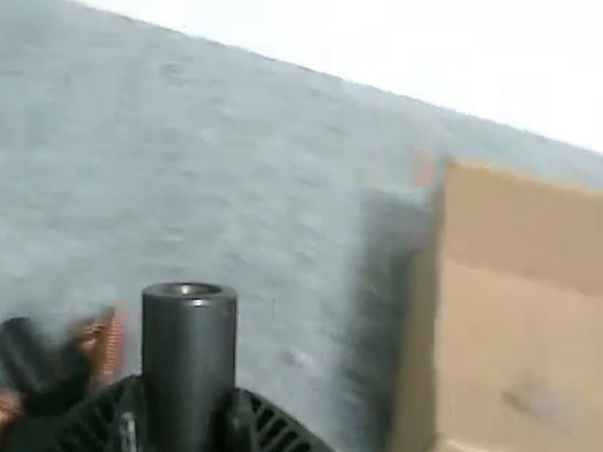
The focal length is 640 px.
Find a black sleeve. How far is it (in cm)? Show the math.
Pixel: (187, 371)
Endpoints: (142, 380), (234, 381)
Span in pixels = √((234 − 142)² + (381 − 380)²) = 92 px
Physical span ≈ 1.8 cm
Depth = focal length × physical span / span in pixels = 640 × 1.8 / 92 = 12.5 cm
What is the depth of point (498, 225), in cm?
28.5
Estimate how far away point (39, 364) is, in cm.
22.0
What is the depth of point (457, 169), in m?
0.27
